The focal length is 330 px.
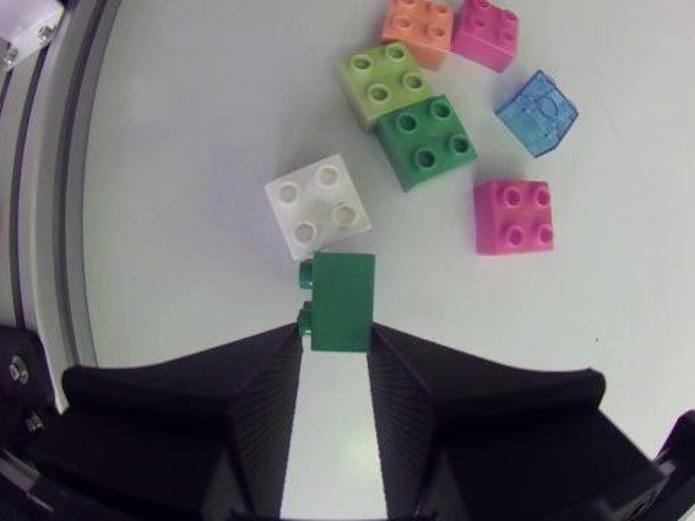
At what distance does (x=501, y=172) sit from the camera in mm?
142

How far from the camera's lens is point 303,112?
138mm

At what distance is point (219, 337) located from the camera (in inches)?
5.52

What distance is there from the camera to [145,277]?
138 millimetres

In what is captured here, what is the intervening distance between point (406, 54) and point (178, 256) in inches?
5.30

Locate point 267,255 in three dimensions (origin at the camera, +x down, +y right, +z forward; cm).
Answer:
(-0.2, -3.5, 14.0)

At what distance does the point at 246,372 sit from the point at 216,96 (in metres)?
0.14

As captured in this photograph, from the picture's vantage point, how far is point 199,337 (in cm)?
14.0

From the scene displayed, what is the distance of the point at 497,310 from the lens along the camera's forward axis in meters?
0.14

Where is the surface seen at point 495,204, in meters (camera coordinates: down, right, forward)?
(-0.022, 0.060, 0.123)

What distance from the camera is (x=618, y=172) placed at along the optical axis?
145mm

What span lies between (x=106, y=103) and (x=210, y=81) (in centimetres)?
6.9

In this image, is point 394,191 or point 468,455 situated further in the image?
point 394,191

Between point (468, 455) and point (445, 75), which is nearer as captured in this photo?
point (468, 455)

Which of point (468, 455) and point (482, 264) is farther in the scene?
point (482, 264)

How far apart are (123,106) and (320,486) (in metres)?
0.23

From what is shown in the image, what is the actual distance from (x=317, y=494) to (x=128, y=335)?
0.425 ft

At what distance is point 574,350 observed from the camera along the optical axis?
0.483ft

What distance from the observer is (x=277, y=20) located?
13.6 cm

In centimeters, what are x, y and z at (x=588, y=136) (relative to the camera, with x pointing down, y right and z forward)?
(-6.9, 14.1, 14.4)

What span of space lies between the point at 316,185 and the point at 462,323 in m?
0.09
